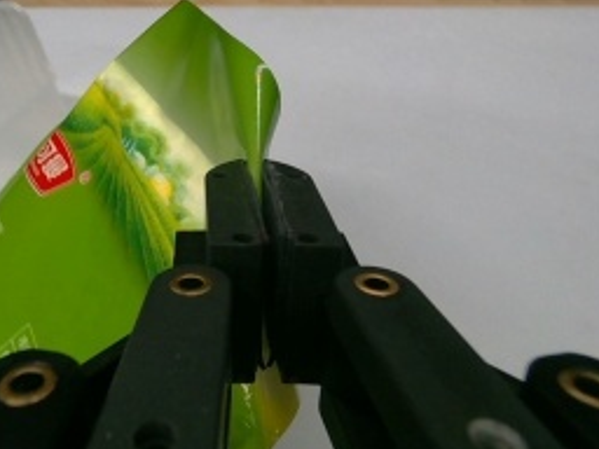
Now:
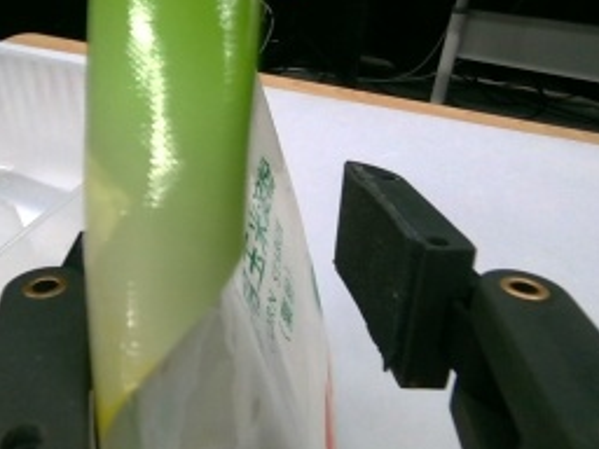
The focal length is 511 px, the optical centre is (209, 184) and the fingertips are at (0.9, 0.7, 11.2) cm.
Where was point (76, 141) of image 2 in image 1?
[20, 83]
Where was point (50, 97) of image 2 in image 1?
out of view
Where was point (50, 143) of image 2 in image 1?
out of view
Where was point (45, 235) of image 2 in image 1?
out of view
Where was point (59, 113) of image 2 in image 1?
out of view
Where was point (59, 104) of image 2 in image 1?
out of view
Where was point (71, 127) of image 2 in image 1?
[13, 70]
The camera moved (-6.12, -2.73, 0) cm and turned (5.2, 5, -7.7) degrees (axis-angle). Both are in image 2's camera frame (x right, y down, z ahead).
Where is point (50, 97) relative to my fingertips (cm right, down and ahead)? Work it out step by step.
Same point in image 1: out of view, so can't triangulate
Depth by eye: about 32.0 cm
Right of the camera = (x - centre x) * depth / focal length = (50 - 209) * 32.0 / 511 = -10.0 cm
Down from the camera = (y - centre y) * depth / focal length = (97 - 184) * 32.0 / 511 = -5.4 cm
From the fingertips = (right, down, depth) - fingertips = (-10.0, -5.4, 32.0) - (0.9, 0.7, 11.2) = (-10.9, -6.1, 20.8) cm
Between the fingers? no
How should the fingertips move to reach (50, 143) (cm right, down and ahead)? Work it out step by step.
Same point in image 1: out of view, so can't triangulate
Depth by eye: about 34.3 cm
Right of the camera = (x - centre x) * depth / focal length = (50 - 209) * 34.3 / 511 = -10.7 cm
Down from the camera = (y - centre y) * depth / focal length = (143 - 184) * 34.3 / 511 = -2.8 cm
From the fingertips = (right, down, depth) - fingertips = (-10.7, -2.8, 34.3) - (0.9, 0.7, 11.2) = (-11.6, -3.5, 23.1) cm
Between the fingers? no
